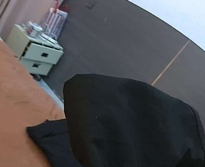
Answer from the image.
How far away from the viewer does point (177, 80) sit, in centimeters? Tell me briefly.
The estimated depth of point (177, 80) from the camera is 121.9 centimeters.
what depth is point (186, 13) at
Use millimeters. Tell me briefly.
From where the picture was taken, point (186, 13) is about 1226 millimeters away.
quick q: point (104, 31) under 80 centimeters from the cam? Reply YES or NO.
NO
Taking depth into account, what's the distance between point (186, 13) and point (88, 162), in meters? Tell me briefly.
The distance of point (186, 13) from point (88, 162) is about 1.414 meters.
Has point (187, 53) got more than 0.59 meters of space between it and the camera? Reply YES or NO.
YES
